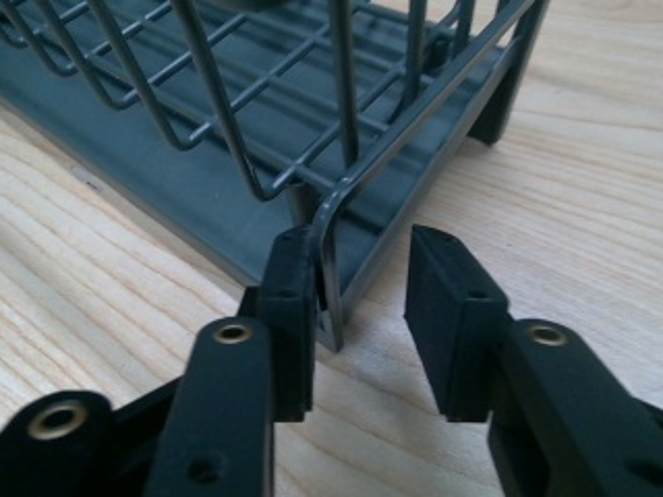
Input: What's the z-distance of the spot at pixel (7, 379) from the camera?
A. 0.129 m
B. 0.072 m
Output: A
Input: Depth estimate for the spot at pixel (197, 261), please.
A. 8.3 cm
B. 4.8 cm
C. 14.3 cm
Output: C
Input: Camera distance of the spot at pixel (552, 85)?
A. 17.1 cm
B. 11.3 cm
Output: A
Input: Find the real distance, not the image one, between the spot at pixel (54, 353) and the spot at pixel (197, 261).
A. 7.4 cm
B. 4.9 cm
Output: B
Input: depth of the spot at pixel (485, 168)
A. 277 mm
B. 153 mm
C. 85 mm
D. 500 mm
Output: B
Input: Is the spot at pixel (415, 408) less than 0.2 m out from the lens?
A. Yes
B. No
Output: A
